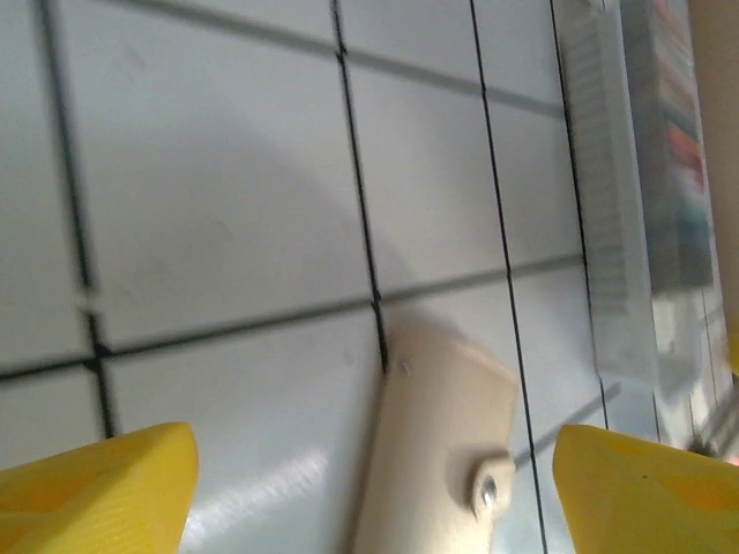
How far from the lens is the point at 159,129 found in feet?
0.43

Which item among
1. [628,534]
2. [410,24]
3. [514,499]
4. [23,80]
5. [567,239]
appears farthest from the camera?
[567,239]

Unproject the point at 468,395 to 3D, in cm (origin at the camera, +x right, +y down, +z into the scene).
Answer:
(4.1, 4.7, 18.7)

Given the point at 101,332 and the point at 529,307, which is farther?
the point at 529,307

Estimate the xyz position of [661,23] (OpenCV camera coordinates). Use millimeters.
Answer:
(184, -161, 284)

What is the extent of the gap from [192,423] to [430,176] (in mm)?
144

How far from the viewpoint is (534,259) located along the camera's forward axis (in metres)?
0.27

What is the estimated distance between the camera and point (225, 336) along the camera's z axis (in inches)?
5.57

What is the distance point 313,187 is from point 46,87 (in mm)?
83

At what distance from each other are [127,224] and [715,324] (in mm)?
642

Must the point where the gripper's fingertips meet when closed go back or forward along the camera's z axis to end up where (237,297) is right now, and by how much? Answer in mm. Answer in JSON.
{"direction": "forward", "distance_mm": 51}

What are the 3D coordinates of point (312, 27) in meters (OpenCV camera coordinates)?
(-0.021, -0.096, 0.173)

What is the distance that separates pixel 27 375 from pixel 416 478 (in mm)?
126

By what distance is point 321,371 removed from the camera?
164 millimetres

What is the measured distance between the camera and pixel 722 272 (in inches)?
23.67

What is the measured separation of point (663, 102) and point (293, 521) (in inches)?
11.99

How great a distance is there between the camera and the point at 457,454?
17.8cm

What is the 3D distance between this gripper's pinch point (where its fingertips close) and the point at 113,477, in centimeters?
4.7

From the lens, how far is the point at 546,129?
0.959 feet

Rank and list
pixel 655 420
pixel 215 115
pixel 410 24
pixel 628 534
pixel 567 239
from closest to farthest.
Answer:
pixel 628 534 < pixel 215 115 < pixel 410 24 < pixel 567 239 < pixel 655 420

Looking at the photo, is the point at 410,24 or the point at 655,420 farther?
the point at 655,420

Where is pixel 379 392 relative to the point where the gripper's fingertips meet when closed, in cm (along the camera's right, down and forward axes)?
(0.3, 1.1, 8.7)

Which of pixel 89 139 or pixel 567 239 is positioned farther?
pixel 567 239

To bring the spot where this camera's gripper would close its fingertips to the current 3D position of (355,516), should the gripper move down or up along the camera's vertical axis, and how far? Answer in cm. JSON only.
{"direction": "down", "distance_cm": 5.4}

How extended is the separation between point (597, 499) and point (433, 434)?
0.10 m

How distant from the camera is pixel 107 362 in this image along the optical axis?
119 millimetres

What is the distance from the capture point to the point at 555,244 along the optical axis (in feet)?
0.95
